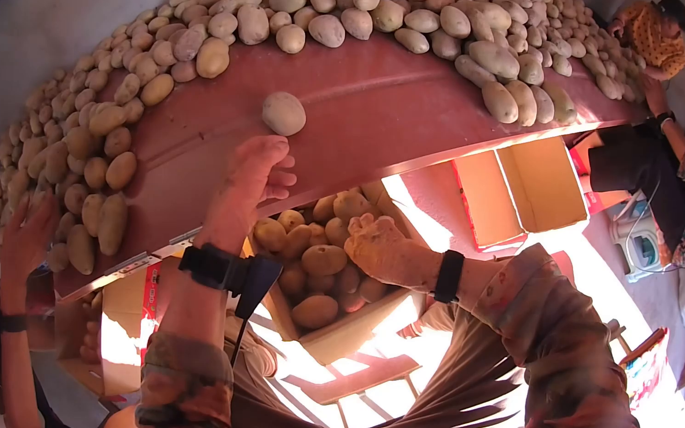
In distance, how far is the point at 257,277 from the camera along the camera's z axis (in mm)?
257

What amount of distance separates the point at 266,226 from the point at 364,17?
1.366 ft

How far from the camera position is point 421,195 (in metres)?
0.782

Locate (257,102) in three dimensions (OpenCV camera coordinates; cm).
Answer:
(-13.3, -17.8, 40.8)

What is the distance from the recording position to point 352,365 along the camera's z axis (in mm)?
653

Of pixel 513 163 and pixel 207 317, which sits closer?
pixel 207 317

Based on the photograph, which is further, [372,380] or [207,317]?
[372,380]

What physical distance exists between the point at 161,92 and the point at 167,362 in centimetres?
43.7

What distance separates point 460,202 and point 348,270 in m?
0.446

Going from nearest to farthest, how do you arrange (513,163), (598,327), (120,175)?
(598,327) → (120,175) → (513,163)

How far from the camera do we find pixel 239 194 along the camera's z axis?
0.799 feet

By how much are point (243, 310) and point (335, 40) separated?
434 mm

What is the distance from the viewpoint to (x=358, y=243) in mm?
381

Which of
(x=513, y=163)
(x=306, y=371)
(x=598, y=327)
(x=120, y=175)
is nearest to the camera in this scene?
(x=598, y=327)

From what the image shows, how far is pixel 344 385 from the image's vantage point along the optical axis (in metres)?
0.632

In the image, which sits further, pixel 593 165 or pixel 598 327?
pixel 593 165

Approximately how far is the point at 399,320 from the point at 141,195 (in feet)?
2.051

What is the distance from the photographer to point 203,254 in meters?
0.225

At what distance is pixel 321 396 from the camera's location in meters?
0.615

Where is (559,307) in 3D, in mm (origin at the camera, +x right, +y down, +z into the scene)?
(208, 82, 200)

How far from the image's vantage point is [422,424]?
0.297 metres

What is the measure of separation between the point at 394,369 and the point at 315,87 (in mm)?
685

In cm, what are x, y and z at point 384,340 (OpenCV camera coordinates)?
(10.7, 32.0, 66.3)
